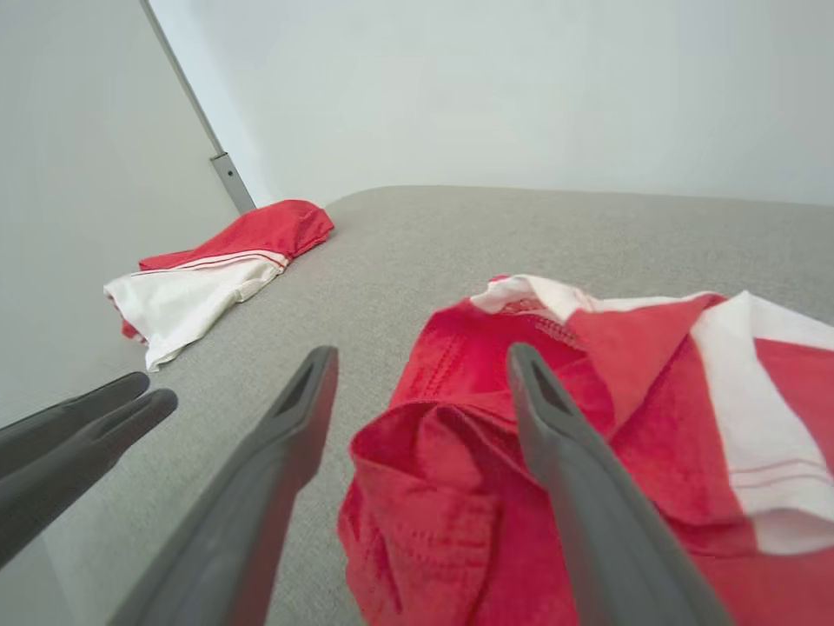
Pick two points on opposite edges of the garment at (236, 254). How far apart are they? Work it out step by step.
Physical size ≈ 21.6 cm
Edges: (122, 333), (311, 204)
Size in pixels = √((311 − 122)² + (333 − 204)²) = 229 px
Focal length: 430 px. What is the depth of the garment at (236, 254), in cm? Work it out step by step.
Distance from the camera = focal length × physical size ÷ size in pixels = 430 × 21.6 ÷ 229 = 40.6 cm
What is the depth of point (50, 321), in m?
0.840
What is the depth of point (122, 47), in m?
0.808
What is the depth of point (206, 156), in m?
0.969
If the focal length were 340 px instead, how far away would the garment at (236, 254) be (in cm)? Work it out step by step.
Distance from the camera = focal length × physical size ÷ size in pixels = 340 × 21.6 ÷ 229 = 32.1 cm
